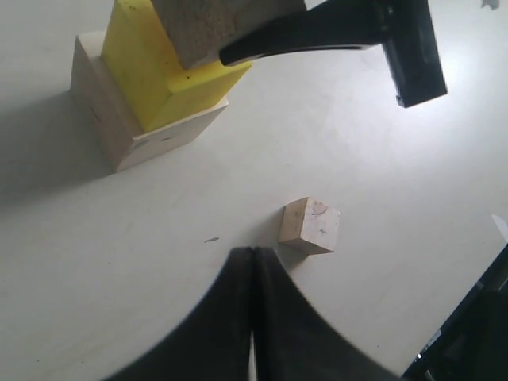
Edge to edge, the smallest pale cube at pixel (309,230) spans 5.2 cm.
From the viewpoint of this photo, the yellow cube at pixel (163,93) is 21.7 cm away.
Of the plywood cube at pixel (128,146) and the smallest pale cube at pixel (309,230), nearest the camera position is the plywood cube.
